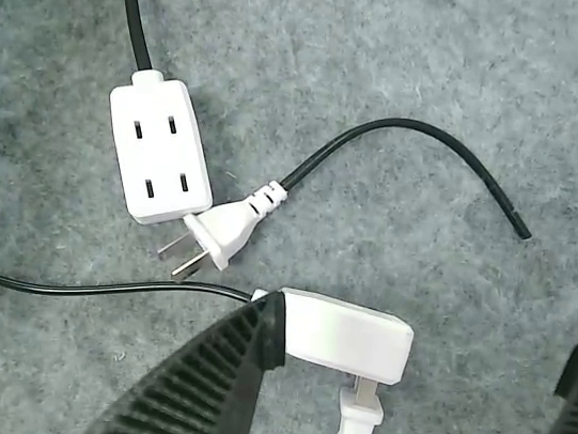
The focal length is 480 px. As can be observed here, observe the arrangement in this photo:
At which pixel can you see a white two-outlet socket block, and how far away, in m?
[157,155], 0.177 m

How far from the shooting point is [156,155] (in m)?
0.18

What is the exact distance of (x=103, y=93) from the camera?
7.99 inches

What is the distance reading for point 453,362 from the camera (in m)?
0.18

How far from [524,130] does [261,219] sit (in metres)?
0.12

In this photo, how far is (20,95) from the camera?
0.665ft

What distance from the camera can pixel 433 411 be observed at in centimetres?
18.3

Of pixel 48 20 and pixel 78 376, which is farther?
pixel 48 20

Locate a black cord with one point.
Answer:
(220, 235)

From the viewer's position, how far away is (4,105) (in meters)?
0.20

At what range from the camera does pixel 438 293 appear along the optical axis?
0.19 meters

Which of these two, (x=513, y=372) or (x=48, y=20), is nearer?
(x=513, y=372)

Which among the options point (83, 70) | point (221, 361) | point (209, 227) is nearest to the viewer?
point (221, 361)

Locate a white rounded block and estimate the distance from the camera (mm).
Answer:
(339, 342), 162 mm

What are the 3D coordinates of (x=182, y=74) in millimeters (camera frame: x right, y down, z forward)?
(-44, -59, 204)

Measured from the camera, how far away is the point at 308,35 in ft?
0.68

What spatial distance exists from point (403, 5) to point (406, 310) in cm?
13.0

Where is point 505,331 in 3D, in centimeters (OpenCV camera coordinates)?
(8.6, 4.6, 18.7)

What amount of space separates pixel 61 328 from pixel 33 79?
10.1 centimetres

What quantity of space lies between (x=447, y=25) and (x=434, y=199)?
0.252ft
